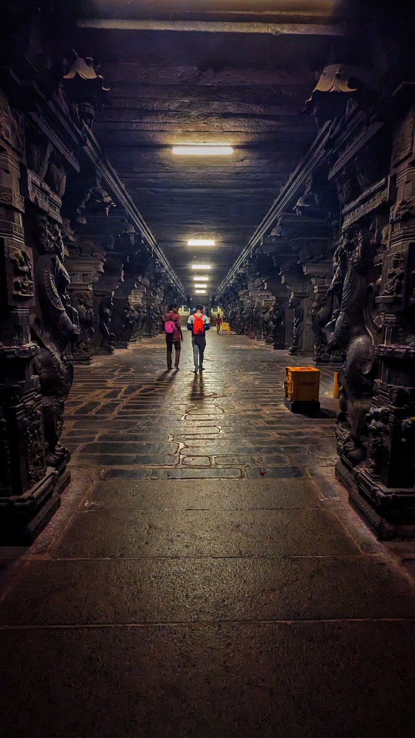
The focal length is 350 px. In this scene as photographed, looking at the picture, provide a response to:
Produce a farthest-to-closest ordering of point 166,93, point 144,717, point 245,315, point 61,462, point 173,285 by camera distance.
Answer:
point 173,285, point 245,315, point 166,93, point 61,462, point 144,717

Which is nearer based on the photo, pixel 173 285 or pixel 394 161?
pixel 394 161

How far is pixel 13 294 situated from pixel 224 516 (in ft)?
6.85

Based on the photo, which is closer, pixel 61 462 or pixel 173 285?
pixel 61 462

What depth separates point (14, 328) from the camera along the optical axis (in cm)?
234

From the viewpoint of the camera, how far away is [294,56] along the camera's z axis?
316 cm

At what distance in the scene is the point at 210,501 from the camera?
2.75 metres

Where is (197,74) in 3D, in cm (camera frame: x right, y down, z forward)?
(-10, -306, 366)

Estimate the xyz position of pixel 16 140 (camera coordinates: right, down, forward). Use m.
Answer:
(-1.26, -1.50, 2.32)

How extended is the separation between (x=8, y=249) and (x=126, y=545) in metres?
2.02

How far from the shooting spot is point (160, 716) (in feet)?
4.21

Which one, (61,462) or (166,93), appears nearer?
(61,462)

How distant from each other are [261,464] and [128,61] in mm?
4065

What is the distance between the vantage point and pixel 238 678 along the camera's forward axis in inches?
55.9

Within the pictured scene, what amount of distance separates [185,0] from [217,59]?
64 centimetres

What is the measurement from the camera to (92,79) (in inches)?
103

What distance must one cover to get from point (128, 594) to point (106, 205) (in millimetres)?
6627

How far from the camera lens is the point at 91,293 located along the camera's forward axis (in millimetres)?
9984

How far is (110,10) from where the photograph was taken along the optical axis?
8.61ft

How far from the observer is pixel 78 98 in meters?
2.83

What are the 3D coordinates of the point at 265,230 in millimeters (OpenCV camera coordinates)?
(1570, -3710, 9477)

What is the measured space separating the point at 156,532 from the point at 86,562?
1.55ft

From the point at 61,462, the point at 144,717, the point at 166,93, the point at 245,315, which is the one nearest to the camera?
the point at 144,717
